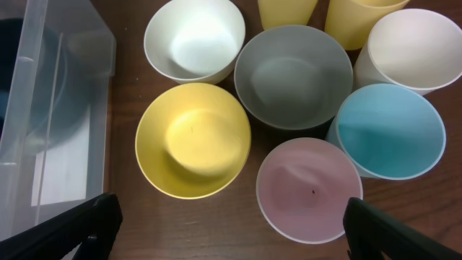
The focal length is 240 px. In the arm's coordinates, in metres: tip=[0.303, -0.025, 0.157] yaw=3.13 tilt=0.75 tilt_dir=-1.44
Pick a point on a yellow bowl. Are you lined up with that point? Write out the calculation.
Yellow bowl: pixel (193, 140)
Going straight down, the gripper lands at: (249, 208)
Error right in the image ≈ -0.065 m
Error up in the image ≈ 0.075 m
Image right, in the arm's axes = (cos(yaw), sin(yaw)) = (cos(3.13), sin(3.13)) = (-1.000, 0.012)
Image up, in the arm's axes = (-sin(yaw), cos(yaw)) = (-0.012, -1.000)
Move = error right × image right + error up × image up = -0.065 × (-1.000, 0.012) + 0.075 × (-0.012, -1.000) = (0.064, -0.076) m
Target = tip + move = (0.303, -0.025) + (0.064, -0.076) = (0.367, -0.101) m
Distance to move = √(0.064² + (-0.076)²) = 0.099 m
Lined up (within 0.02 m)? 0.099 ≥ 0.02, so no
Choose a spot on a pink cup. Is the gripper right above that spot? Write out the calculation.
Pink cup: pixel (308, 180)
Going straight down, the gripper lands at: (249, 208)
Error right in the image ≈ 0.064 m
Error up in the image ≈ 0.028 m
Image right, in the arm's axes = (cos(yaw), sin(yaw)) = (cos(3.13), sin(3.13)) = (-1.000, 0.012)
Image up, in the arm's axes = (-sin(yaw), cos(yaw)) = (-0.012, -1.000)
Move = error right × image right + error up × image up = 0.064 × (-1.000, 0.012) + 0.028 × (-0.012, -1.000) = (-0.064, -0.027) m
Target = tip + move = (0.303, -0.025) + (-0.064, -0.027) = (0.239, -0.052) m
Distance to move = √((-0.064)² + (-0.027)²) = 0.069 m
Lined up (within 0.02 m)? 0.069 ≥ 0.02, so no
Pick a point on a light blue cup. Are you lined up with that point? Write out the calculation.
Light blue cup: pixel (387, 132)
Going straight down, the gripper lands at: (249, 208)
Error right in the image ≈ 0.139 m
Error up in the image ≈ 0.073 m
Image right, in the arm's axes = (cos(yaw), sin(yaw)) = (cos(3.13), sin(3.13)) = (-1.000, 0.012)
Image up, in the arm's axes = (-sin(yaw), cos(yaw)) = (-0.012, -1.000)
Move = error right × image right + error up × image up = 0.139 × (-1.000, 0.012) + 0.073 × (-0.012, -1.000) = (-0.140, -0.071) m
Target = tip + move = (0.303, -0.025) + (-0.140, -0.071) = (0.163, -0.096) m
Distance to move = √((-0.140)² + (-0.071)²) = 0.157 m
Lined up (within 0.02 m)? 0.157 ≥ 0.02, so no
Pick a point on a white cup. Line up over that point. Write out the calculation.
White cup: pixel (195, 35)
Going straight down, the gripper lands at: (249, 208)
Error right in the image ≈ -0.069 m
Error up in the image ≈ 0.221 m
Image right, in the arm's axes = (cos(yaw), sin(yaw)) = (cos(3.13), sin(3.13)) = (-1.000, 0.012)
Image up, in the arm's axes = (-sin(yaw), cos(yaw)) = (-0.012, -1.000)
Move = error right × image right + error up × image up = -0.069 × (-1.000, 0.012) + 0.221 × (-0.012, -1.000) = (0.066, -0.222) m
Target = tip + move = (0.303, -0.025) + (0.066, -0.222) = (0.369, -0.247) m
Distance to move = √(0.066² + (-0.222)²) = 0.232 m
Lined up before moving (within 0.02 m)? 0.232 ≥ 0.02, so no
